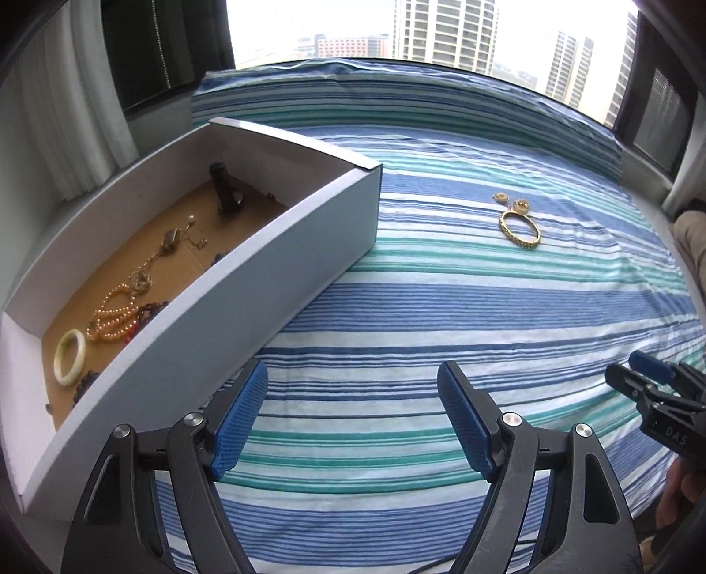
**Question:** what depth is the box at (247, 283) at
Roughly is fine. Say it as you would aloud.
**Answer:** Seventeen centimetres.

**Question:** How far are the box at (247, 283) and the surface at (373, 353) from each other? Roughly is fine. Say it as you would aloud.
**Answer:** Twelve centimetres.

**Question:** Determine the distance from the surface at (393, 429) to the surface at (211, 365). Roughly is fine. Say it as you would aloud.
**Answer:** Fifteen centimetres.

**Question:** What's the range from the camera to the surface at (536, 242)? Roughly is fine. Say it as you would aloud.
**Answer:** Thirty centimetres.

